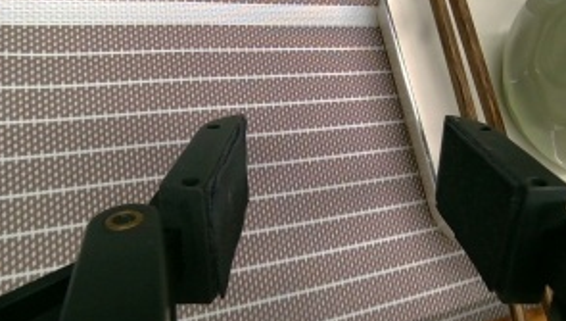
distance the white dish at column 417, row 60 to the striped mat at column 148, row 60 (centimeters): 12
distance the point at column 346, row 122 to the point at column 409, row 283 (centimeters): 7
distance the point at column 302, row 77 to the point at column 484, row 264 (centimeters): 12
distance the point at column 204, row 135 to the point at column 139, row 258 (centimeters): 4
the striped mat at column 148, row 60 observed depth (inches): 7
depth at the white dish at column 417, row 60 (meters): 0.20
